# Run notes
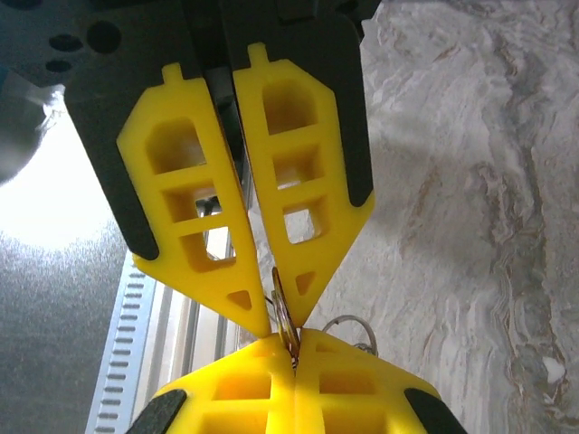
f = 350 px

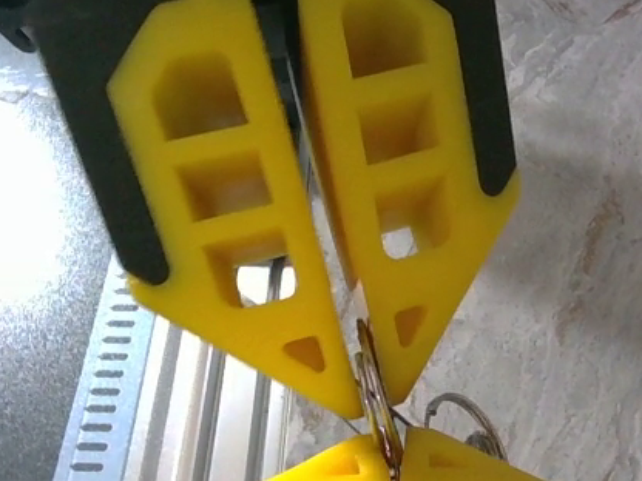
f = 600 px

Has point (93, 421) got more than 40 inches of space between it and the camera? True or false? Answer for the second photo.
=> false
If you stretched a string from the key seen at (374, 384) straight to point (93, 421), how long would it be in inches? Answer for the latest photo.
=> approximately 13.0 inches
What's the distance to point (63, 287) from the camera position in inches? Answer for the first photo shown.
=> approximately 14.5 inches
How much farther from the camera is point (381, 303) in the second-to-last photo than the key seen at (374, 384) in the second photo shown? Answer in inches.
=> 10.3 inches
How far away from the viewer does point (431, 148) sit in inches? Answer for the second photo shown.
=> approximately 3.3 inches
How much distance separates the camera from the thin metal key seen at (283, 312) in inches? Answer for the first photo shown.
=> approximately 3.4 inches
